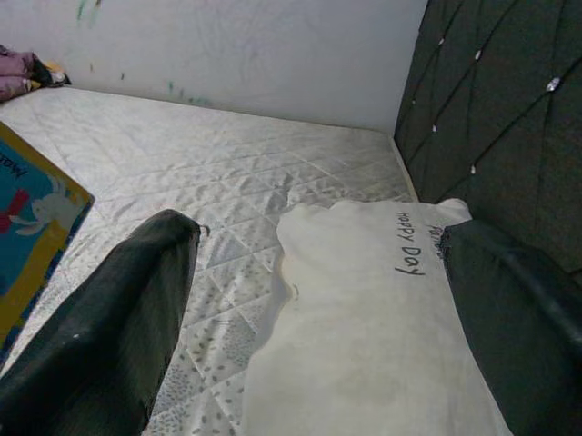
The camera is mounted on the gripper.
**Question:** Say the depth of the pillow at (373, 319). (Unit: cm)
**Answer:** About 36 centimeters

**Question:** point (378, 187) further from lens than point (456, 80)
**Answer:** Yes

**Question:** In the actual world, point (104, 192) is how far from point (129, 140)? (Unit: cm)
**Answer:** About 29 centimeters

**Question:** Please tell me the depth of point (151, 182) as seen from the camera. (Unit: cm)
**Answer:** About 85 centimeters

**Question:** What's the range from the camera to point (104, 192)? (Unit: cm)
**Answer:** About 79 centimeters

